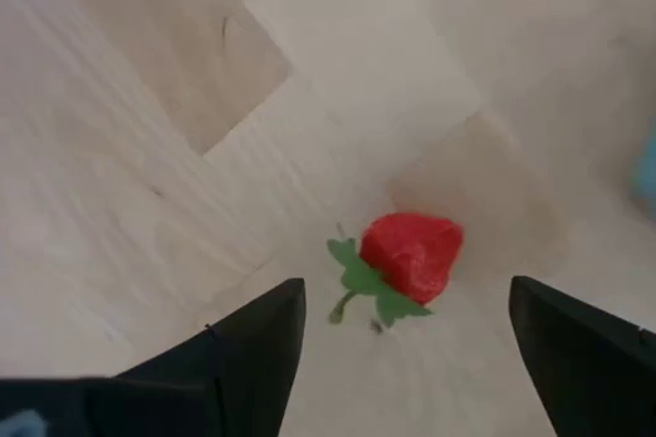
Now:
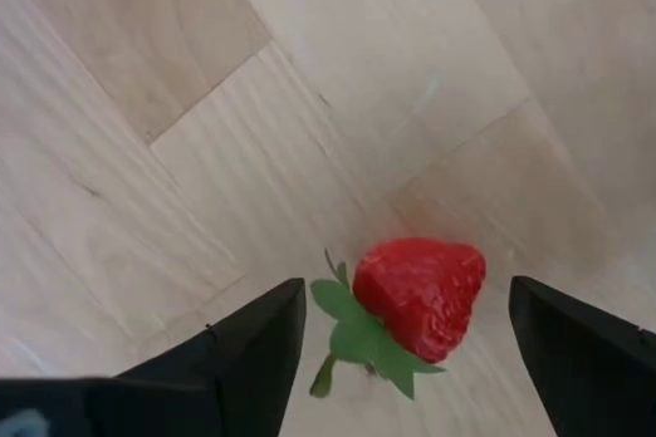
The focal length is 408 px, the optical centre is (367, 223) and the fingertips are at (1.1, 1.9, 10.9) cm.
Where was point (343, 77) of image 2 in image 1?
[346, 98]
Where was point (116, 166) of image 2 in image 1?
[177, 173]
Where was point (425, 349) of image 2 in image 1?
[416, 293]
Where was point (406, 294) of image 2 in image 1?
[400, 252]
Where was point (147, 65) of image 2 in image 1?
[202, 97]
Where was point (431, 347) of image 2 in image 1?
[421, 292]
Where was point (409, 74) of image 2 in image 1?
[393, 95]
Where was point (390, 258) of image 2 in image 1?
[386, 227]
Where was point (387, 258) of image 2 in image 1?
[384, 227]
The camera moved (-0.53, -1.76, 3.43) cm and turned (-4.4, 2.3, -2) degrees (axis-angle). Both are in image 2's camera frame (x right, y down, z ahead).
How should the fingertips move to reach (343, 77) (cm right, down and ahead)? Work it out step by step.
Same point in image 1: (346, 98)
Lens distortion: small
Without the rotation = (346, 98) rotated by (4.4, -2.3, 2) degrees = (334, 61)
Shift in y = 61 - 77 = -16 px
Pixels from centre = 61 - 223 = -162 px
Depth = (focal length * move down - pixels from centre * move ahead) / shift = (408 * (-1.76) - (-162) * 3.43) / (-16) = (-718.08 - (-555.66)) / (-16) = -162.42 / (-16) = 10.2 cm
Right of the camera = (x - centre x) * depth / focal length = (343 - 367) * 10.2 / 408 = -0.6 cm
Down from the camera = (y - centre y) * depth / focal length = (77 - 223) * 10.2 / 408 = -3.6 cm
From the fingertips = (right, down, depth) - fingertips = (-0.6, -3.6, 10.2) - (1.1, 1.9, 10.9) = (-1.7, -5.5, -0.7) cm
Would closing now pinch that exact spot? no
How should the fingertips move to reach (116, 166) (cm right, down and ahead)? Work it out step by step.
Same point in image 1: (177, 173)
Lens distortion: small
Without the rotation = (177, 173) rotated by (4.4, -2.3, 2) degrees = (156, 132)
Shift in x = 156 - 116 = 40 px
Pixels from centre = 156 - 367 = -211 px
Depth = (focal length * move right - pixels from centre * move ahead) / shift = (408 * (-0.53) - (-211) * 3.43) / 40 = (-216.24 - (-723.73)) / 40 = 507.49 / 40 = 12.7 cm
Right of the camera = (x - centre x) * depth / focal length = (116 - 367) * 12.7 / 408 = -7.8 cm
Down from the camera = (y - centre y) * depth / focal length = (166 - 223) * 12.7 / 408 = -1.8 cm
From the fingertips = (right, down, depth) - fingertips = (-7.8, -1.8, 12.7) - (1.1, 1.9, 10.9) = (-8.9, -3.7, 1.8) cm
Would closing now pinch that exact spot? no
